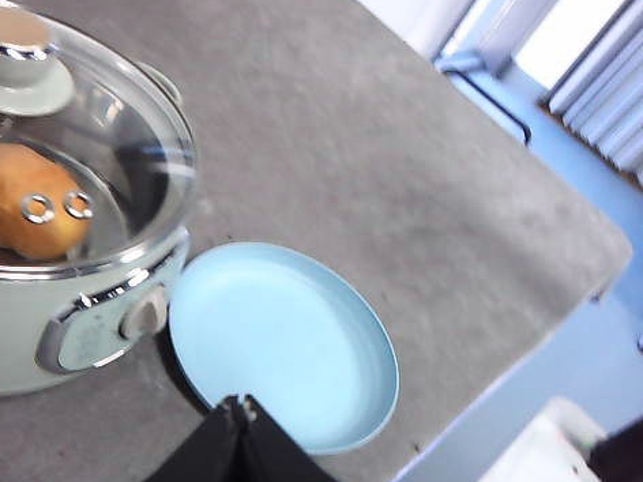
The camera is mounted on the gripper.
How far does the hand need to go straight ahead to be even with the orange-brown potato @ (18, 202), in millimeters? About 253 millimeters
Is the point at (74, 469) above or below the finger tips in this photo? Below
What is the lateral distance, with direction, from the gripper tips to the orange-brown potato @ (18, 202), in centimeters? Left 13.3 centimeters
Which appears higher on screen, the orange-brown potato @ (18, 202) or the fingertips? The orange-brown potato @ (18, 202)
